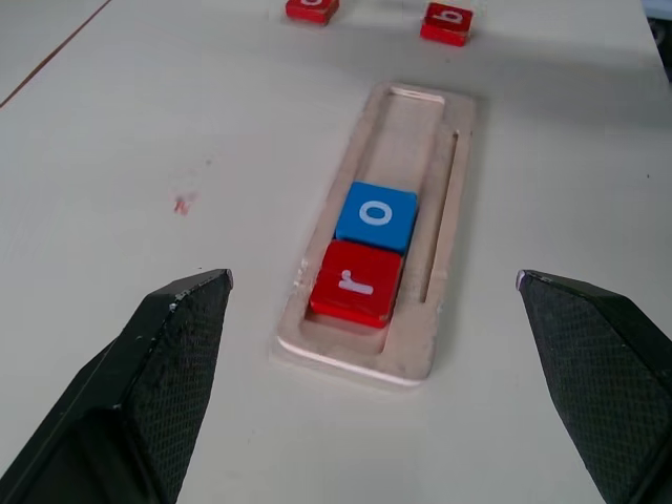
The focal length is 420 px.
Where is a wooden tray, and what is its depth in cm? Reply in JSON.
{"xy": [412, 139], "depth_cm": 21.2}
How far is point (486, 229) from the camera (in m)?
0.185
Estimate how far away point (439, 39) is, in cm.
26.7
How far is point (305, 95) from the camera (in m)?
0.229
